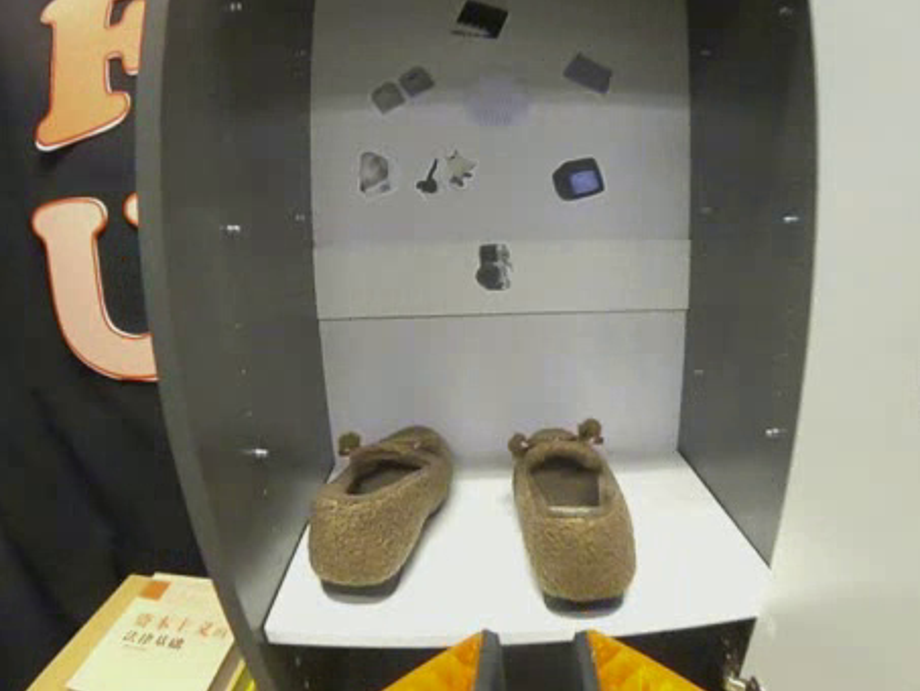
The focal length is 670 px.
Prompt: Ignore everything else; how wide is the fuzzy brown slipper located at (587, 553)?
Response: around 0.070 m

